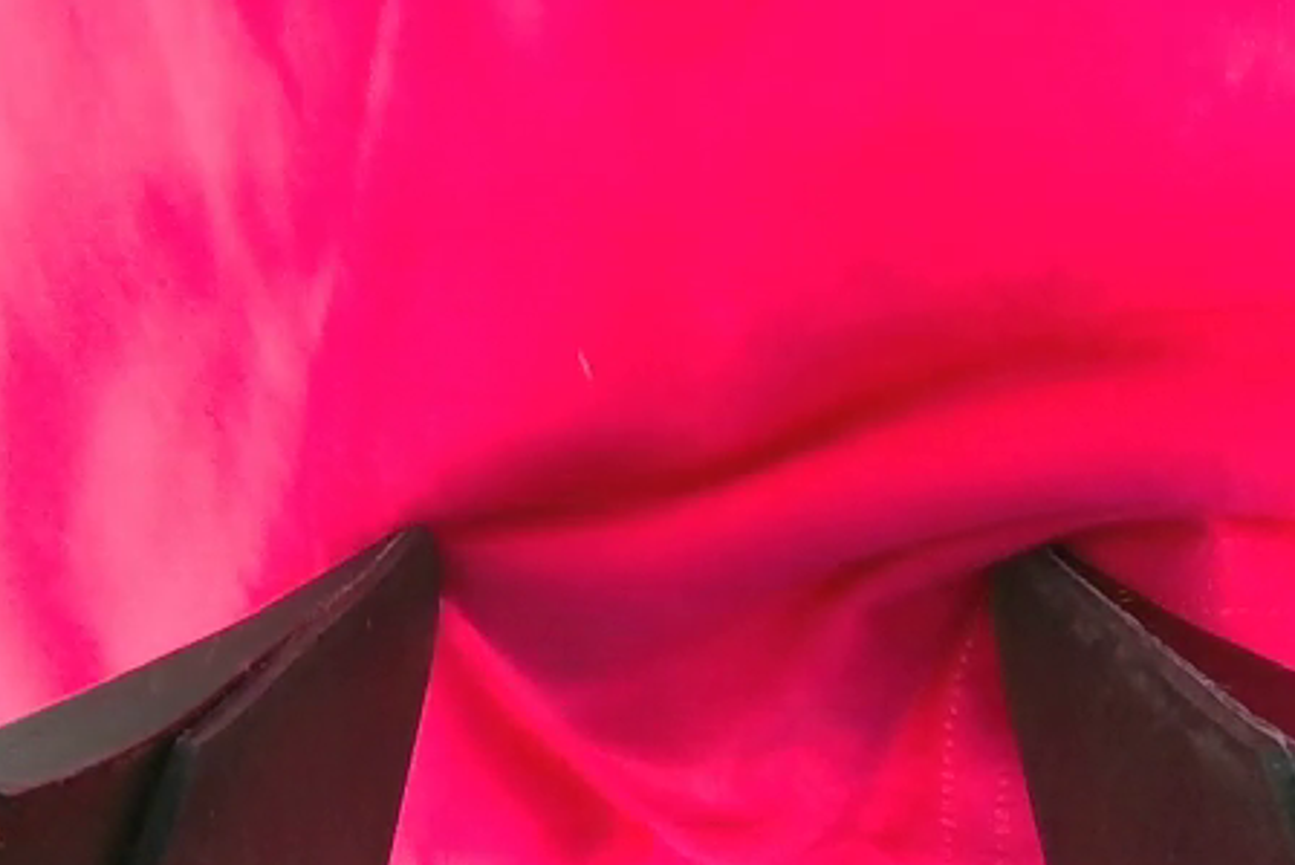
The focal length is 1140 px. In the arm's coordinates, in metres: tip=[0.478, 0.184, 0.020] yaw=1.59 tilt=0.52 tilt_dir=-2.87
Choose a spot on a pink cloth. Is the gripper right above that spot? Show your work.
Pink cloth: at (753, 172)
Spot straight below the gripper: (712, 559)
Offset right in the picture ≈ 0.006 m
Offset up in the picture ≈ 0.052 m
Picture right, in the arm's axes = (cos(yaw), sin(yaw)) = (cos(1.59), sin(1.59)) = (-0.019, 1.000)
Picture up, in the arm's axes = (-sin(yaw), cos(yaw)) = (-1.000, -0.019)
Move = offset right × picture right + offset up × picture up = 0.006 × (-0.019, 1.000) + 0.052 × (-1.000, -0.019) = (-0.052, 0.005) m
New position = tip + move = (0.478, 0.184) + (-0.052, 0.005) = (0.426, 0.189) m
Length of the move = √((-0.052)² + 0.005²) = 0.052 m
Lined up (within 0.02 m)? 0.052 ≥ 0.02, so no
